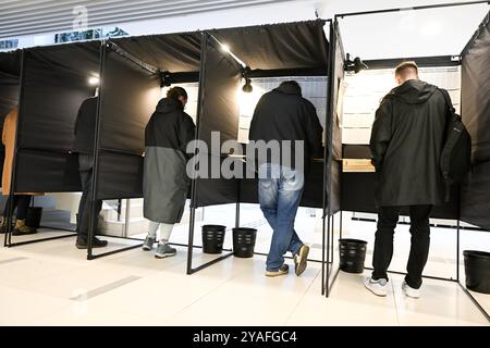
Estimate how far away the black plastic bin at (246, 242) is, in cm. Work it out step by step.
Endpoints: (244, 227), (244, 258)
True size ≈ 31.8 cm
Size in pixels = 258 − 227 = 31 px
Focal length ≈ 330 px
Distance from the camera = focal length × true size ÷ size in pixels = 330 × 31.8 ÷ 31 = 338.5 cm
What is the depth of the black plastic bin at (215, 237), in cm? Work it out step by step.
Endpoints: (213, 224), (213, 254)
True size ≈ 31.6 cm
Size in pixels = 254 − 224 = 30 px
Distance from the camera = focal length × true size ÷ size in pixels = 330 × 31.6 ÷ 30 = 347.6 cm
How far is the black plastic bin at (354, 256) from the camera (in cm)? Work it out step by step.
Endpoints: (352, 238), (352, 273)
True size ≈ 31.4 cm
Size in pixels = 273 − 238 = 35 px
Distance from the camera = focal length × true size ÷ size in pixels = 330 × 31.4 ÷ 35 = 296.1 cm
